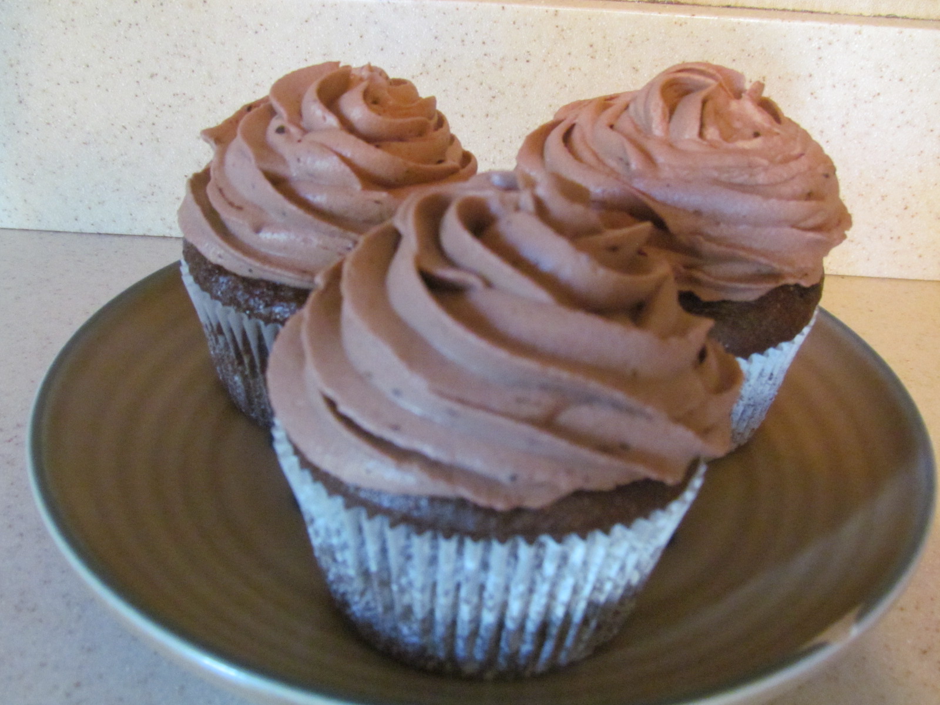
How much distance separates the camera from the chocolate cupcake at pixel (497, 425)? 6.3 in.
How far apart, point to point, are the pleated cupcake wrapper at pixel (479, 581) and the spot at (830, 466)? Around 4.0 in, point to point.
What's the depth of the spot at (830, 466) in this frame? About 9.5 in from the camera.
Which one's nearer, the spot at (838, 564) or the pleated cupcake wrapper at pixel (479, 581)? The pleated cupcake wrapper at pixel (479, 581) is closest.
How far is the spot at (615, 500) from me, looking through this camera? That's 6.8 in.
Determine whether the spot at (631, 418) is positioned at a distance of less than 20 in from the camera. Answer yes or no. Yes.
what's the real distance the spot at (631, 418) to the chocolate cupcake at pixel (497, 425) I'd say 0.8 in.
